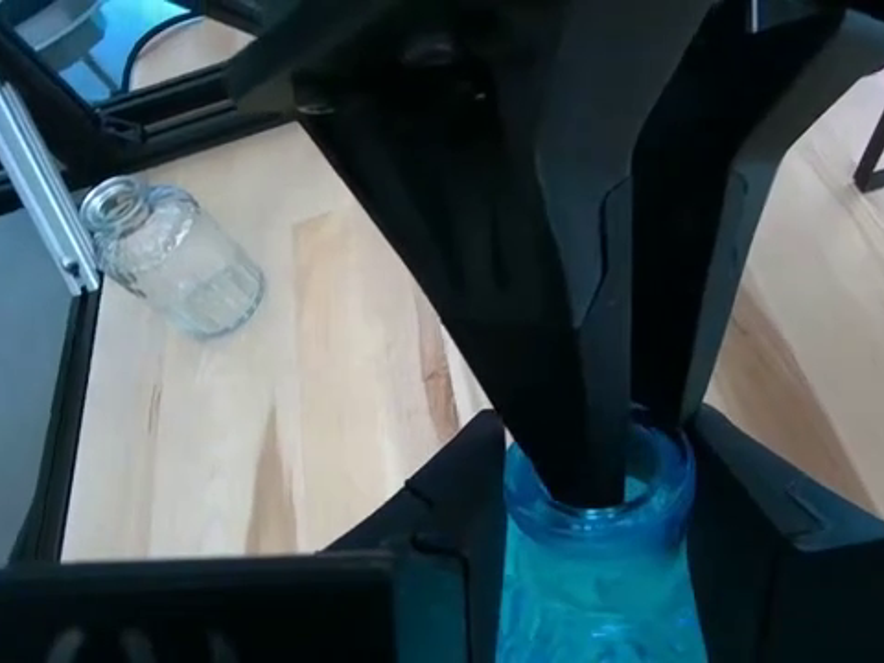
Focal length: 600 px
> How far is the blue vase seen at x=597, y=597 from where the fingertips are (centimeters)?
The straight-line distance between the gripper tips and the blue vase seen at x=597, y=597 is 2.8 centimeters.
